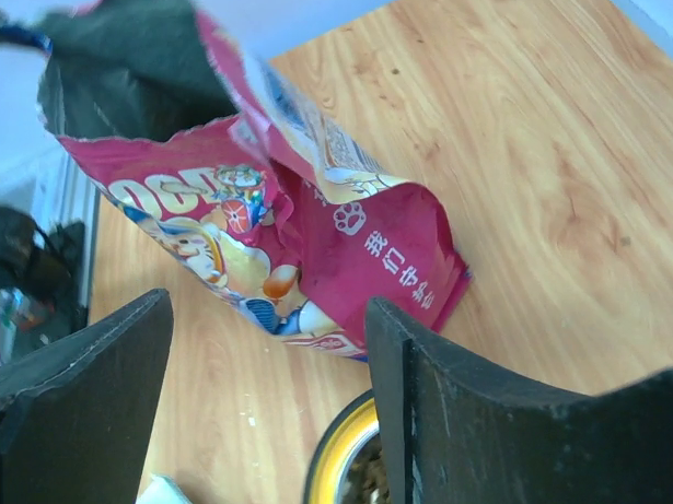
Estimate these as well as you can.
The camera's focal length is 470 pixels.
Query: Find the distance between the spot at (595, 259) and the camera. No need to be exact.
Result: 43 centimeters
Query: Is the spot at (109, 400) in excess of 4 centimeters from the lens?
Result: yep
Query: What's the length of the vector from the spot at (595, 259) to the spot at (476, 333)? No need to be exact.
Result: 12 centimeters
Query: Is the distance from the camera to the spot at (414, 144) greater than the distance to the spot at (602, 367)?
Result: yep
